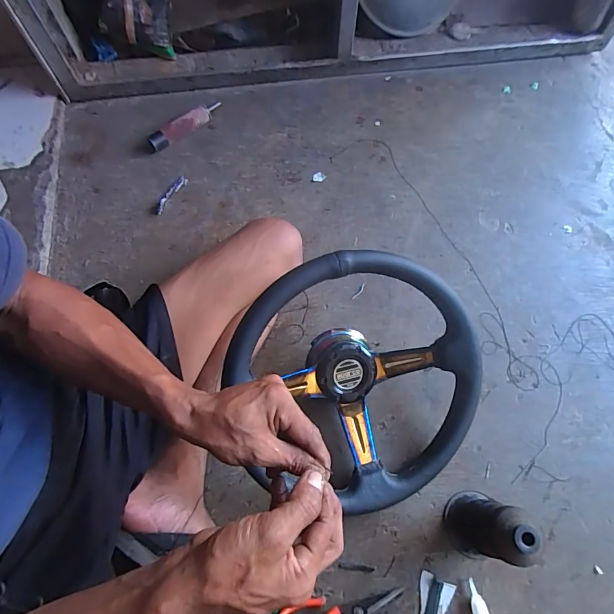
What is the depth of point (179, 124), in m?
0.78
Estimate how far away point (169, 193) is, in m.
0.74
